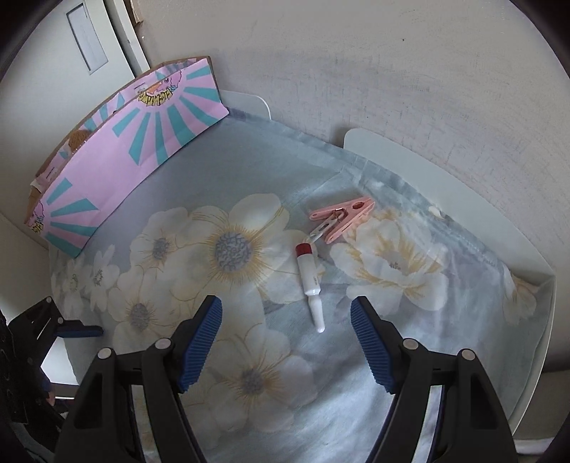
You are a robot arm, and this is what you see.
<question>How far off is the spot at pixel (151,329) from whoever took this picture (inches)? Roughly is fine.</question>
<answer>5 in</answer>
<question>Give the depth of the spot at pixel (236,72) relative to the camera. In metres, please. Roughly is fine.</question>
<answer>0.20 m</answer>
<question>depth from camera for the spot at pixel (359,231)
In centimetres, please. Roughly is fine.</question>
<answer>15 cm</answer>
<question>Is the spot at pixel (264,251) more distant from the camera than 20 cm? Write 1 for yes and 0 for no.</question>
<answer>0</answer>
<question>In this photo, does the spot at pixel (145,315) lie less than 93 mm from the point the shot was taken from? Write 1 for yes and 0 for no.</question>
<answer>0</answer>
